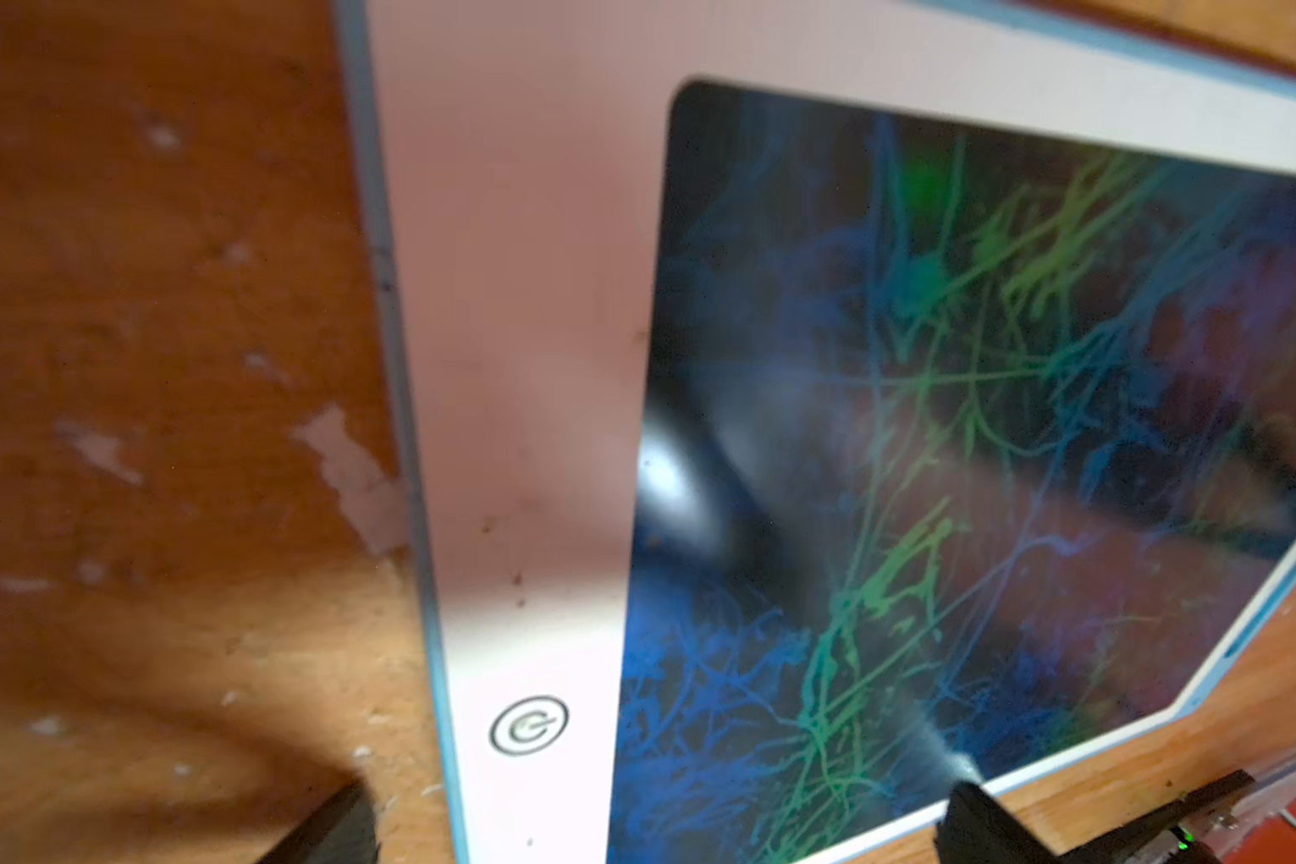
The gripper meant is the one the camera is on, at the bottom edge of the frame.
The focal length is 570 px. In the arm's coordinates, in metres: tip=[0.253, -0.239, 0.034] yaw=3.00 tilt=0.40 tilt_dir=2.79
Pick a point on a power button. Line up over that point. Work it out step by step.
Power button: pixel (528, 726)
Spot straight below the gripper: (621, 744)
Offset right in the image ≈ -0.016 m
Offset up in the image ≈ 0.013 m
Image right, in the arm's axes = (cos(yaw), sin(yaw)) = (cos(3.00), sin(3.00)) = (-0.990, 0.141)
Image up, in the arm's axes = (-sin(yaw), cos(yaw)) = (-0.141, -0.990)
Move = offset right * image right + offset up * image up = -0.016 * (-0.990, 0.141) + 0.013 * (-0.141, -0.990) = (0.014, -0.015) m
Goal = tip + move = (0.253, -0.239) + (0.014, -0.015) = (0.267, -0.254) m
Distance to move = sqrt(0.014^2 + (-0.015)^2) = 0.021 m
Lined up already (within 0.02 m)? 0.021 >= 0.02, so no
